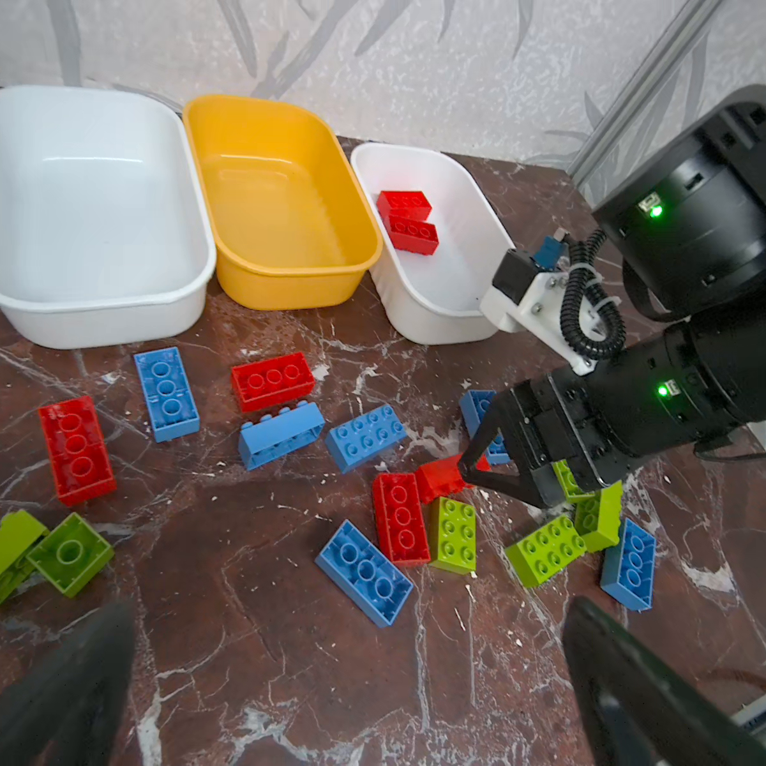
Taking its longest dimension, the red lego located at (83, 474) measures about 6.9 cm.
The camera is separated from the white tub located at (87, 237) by 39.6 cm.
The depth of the yellow tub located at (300, 240) is 47.8 cm.
Between the blue brick located at (351, 560) and the yellow tub located at (300, 240), the distance is 31.9 cm.
